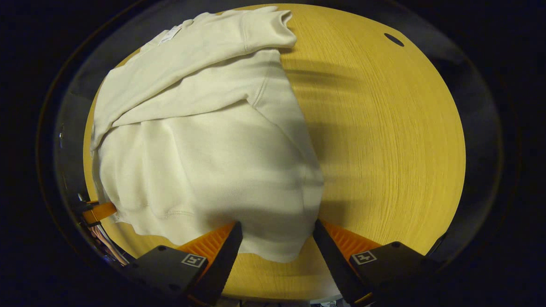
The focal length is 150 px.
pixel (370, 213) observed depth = 132 mm
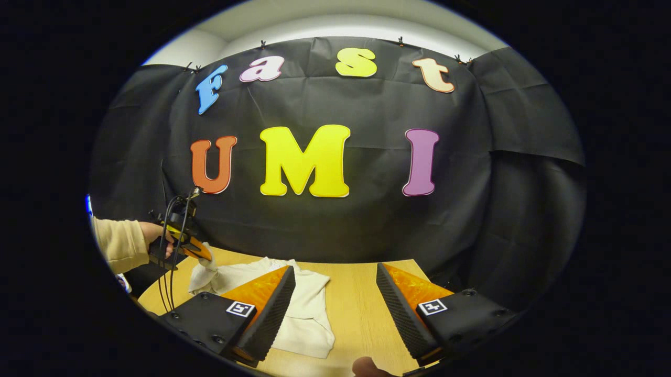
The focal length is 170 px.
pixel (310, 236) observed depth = 746 mm
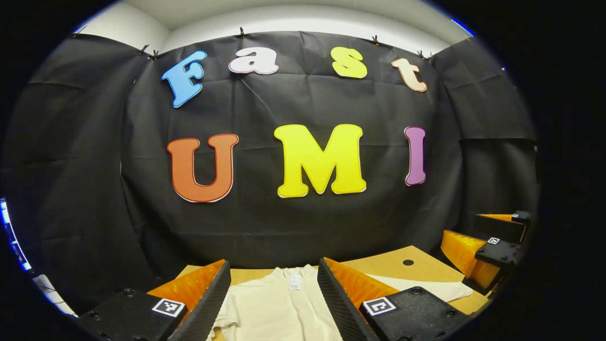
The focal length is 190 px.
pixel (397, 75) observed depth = 765 mm
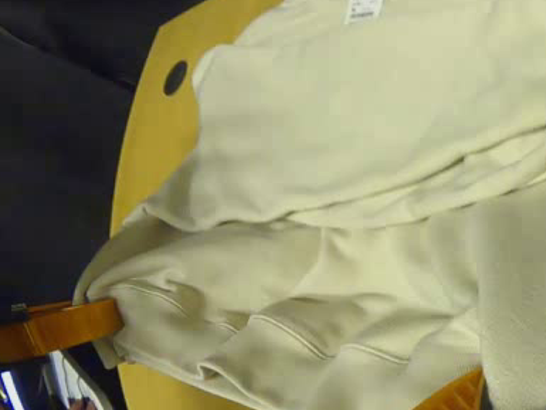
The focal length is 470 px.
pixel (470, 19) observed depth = 304 mm
